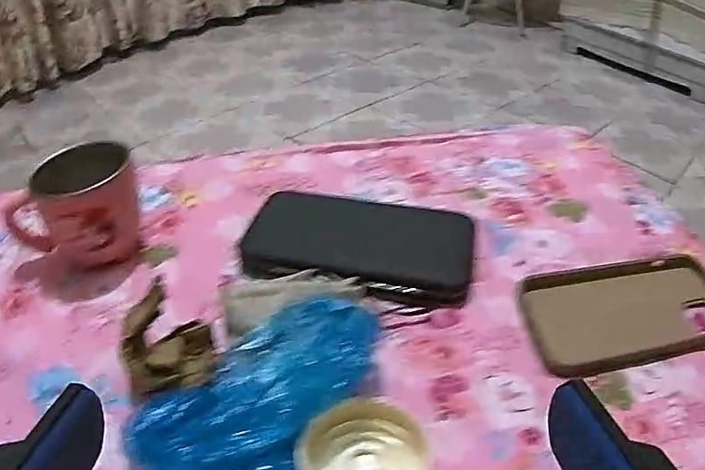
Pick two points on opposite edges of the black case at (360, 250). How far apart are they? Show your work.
Physical span ~ 15.4 cm
Edges: (243, 234), (474, 266)
Span in pixels = sqrt((474 - 243)**2 + (266 - 234)**2) = 233 px
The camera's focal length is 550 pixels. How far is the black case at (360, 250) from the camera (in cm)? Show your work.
Depth = focal length * physical span / span in pixels = 550 * 15.4 / 233 = 36.4 cm
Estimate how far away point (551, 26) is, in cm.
236.8
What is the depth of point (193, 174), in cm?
46.2
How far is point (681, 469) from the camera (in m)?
0.212
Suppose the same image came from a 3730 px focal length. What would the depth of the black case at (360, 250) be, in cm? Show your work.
Depth = focal length * physical span / span in pixels = 3730 * 15.4 / 233 = 246.5 cm
